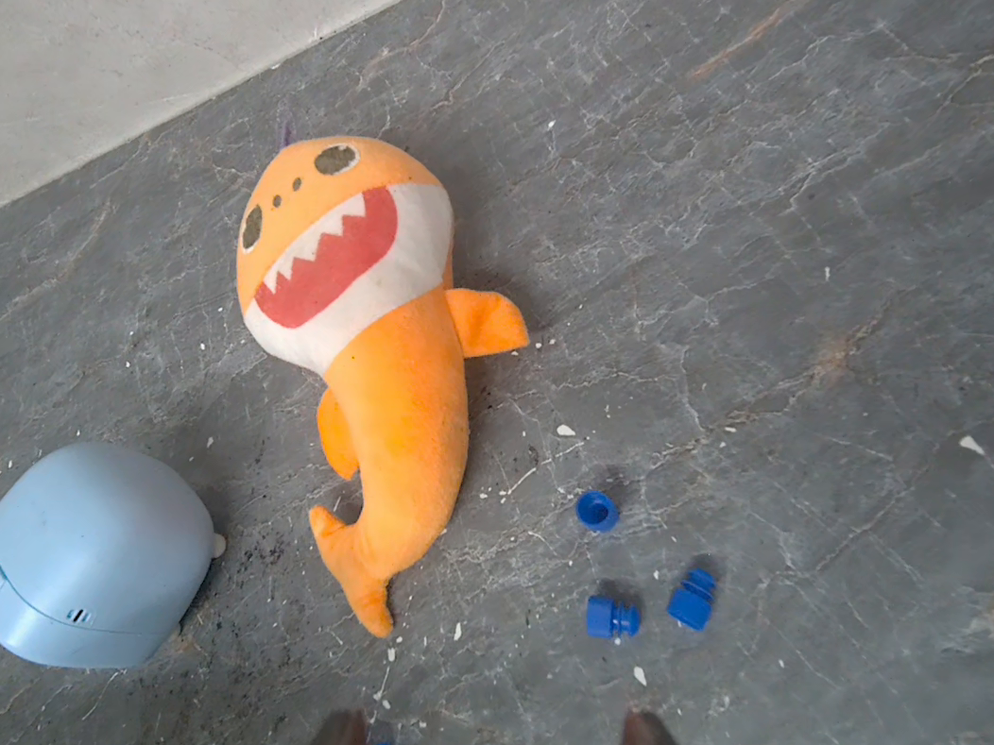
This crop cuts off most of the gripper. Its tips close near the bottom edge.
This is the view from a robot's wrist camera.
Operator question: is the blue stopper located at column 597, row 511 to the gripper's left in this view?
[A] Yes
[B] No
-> B
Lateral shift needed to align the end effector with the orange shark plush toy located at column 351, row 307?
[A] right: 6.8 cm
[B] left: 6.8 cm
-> B
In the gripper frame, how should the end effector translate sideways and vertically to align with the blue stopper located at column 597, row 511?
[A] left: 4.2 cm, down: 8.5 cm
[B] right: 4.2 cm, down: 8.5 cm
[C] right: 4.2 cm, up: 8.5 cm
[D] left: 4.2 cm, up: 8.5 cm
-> B
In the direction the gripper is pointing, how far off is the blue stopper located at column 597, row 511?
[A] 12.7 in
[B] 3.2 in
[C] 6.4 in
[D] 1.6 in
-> C
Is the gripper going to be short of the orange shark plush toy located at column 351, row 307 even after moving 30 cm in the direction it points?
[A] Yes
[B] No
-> B
